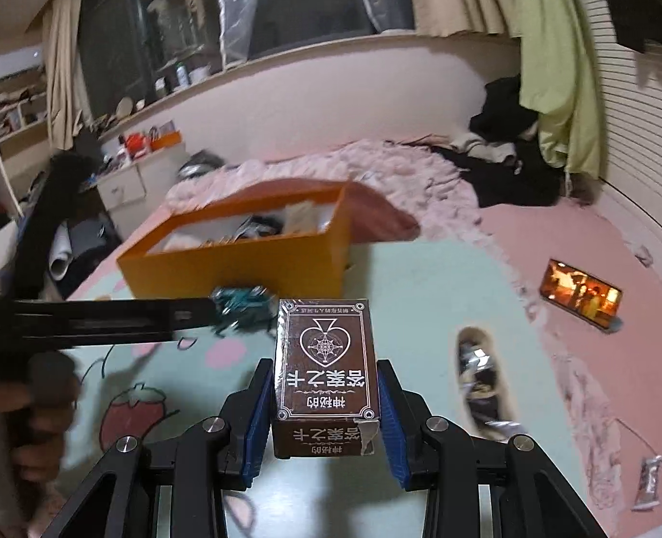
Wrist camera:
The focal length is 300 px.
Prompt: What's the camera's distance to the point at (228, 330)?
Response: 238 millimeters

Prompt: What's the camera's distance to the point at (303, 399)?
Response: 95 millimeters

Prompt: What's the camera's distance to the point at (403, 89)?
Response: 1128 millimeters

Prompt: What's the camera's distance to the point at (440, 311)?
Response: 222 millimeters

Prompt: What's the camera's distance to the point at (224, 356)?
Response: 212 millimeters

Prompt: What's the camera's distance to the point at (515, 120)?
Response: 851 millimeters

